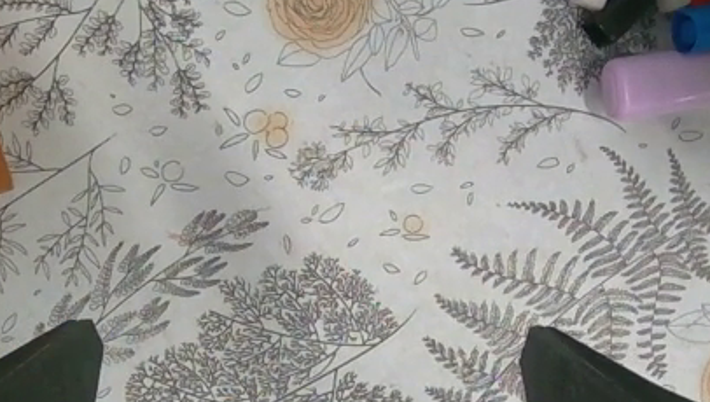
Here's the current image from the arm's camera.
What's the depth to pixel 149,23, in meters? 0.277
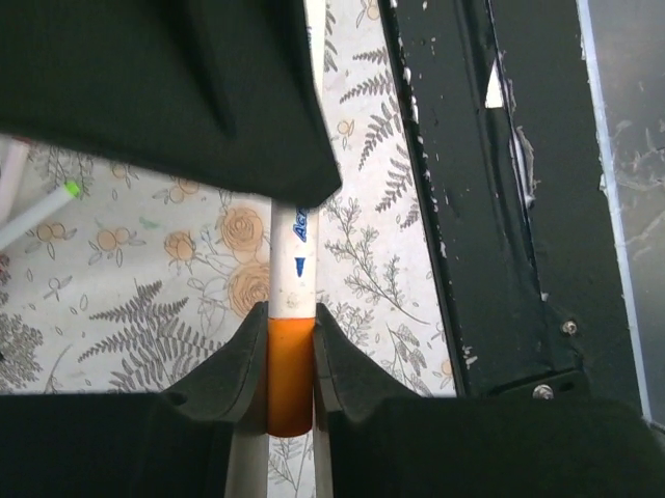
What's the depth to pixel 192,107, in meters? 0.080
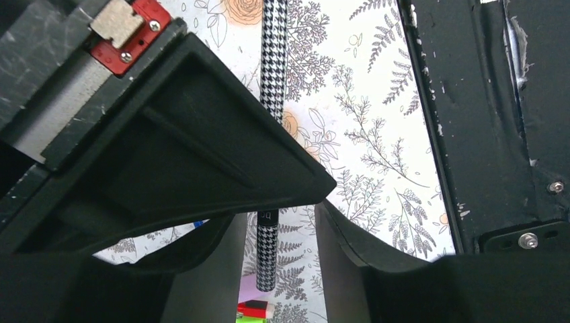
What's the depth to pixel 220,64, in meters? 0.080
